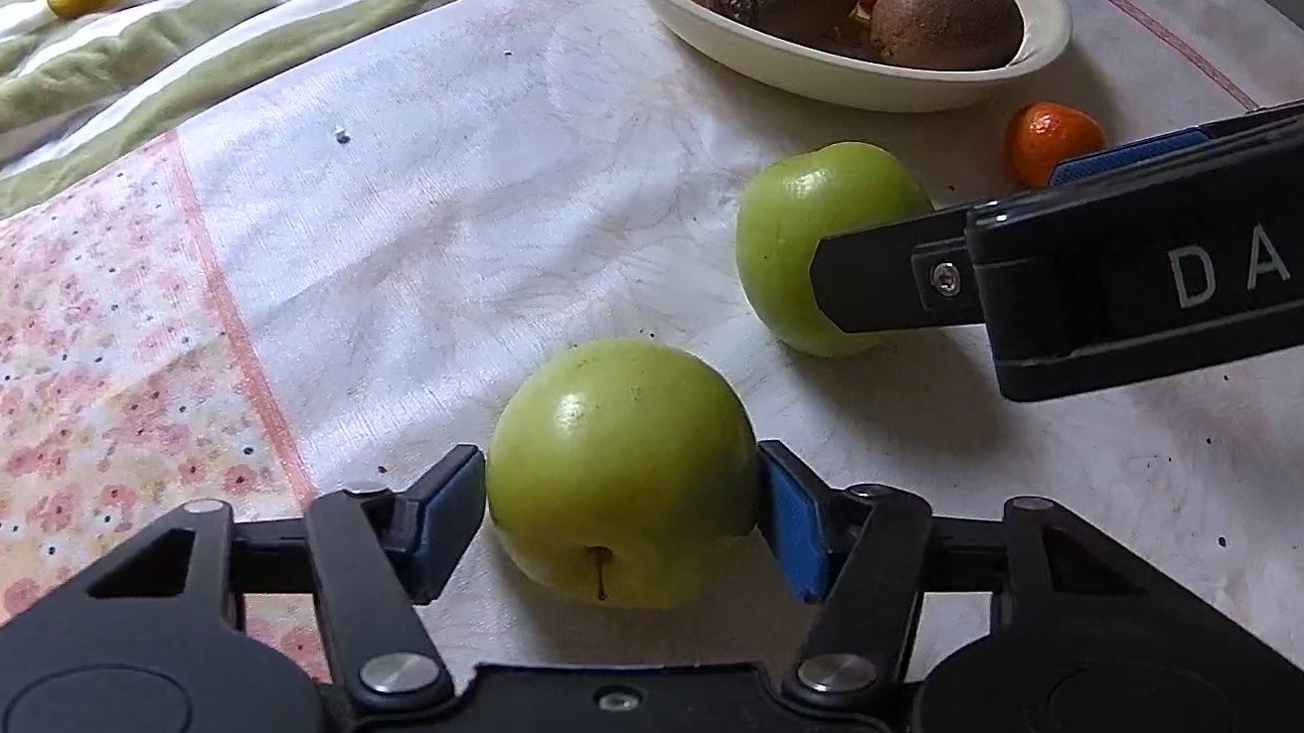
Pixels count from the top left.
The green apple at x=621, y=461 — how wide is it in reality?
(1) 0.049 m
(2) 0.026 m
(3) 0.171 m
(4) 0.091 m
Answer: 1
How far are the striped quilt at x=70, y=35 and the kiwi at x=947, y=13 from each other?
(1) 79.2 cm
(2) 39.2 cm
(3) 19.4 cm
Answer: 1
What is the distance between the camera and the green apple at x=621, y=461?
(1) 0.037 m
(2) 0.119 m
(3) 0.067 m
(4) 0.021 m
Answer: 2
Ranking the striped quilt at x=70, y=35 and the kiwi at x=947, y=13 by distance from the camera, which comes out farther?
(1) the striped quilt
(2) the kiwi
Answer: 1
